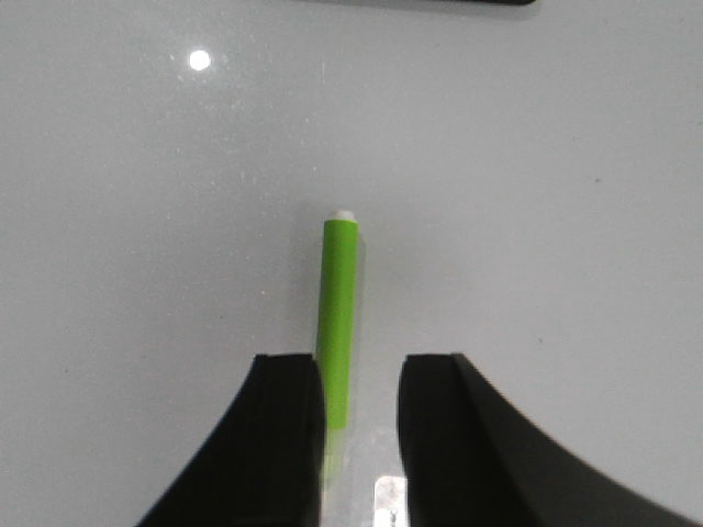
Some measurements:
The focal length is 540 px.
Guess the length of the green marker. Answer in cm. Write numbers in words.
Ten centimetres

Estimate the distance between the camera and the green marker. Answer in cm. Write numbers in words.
Twenty-four centimetres

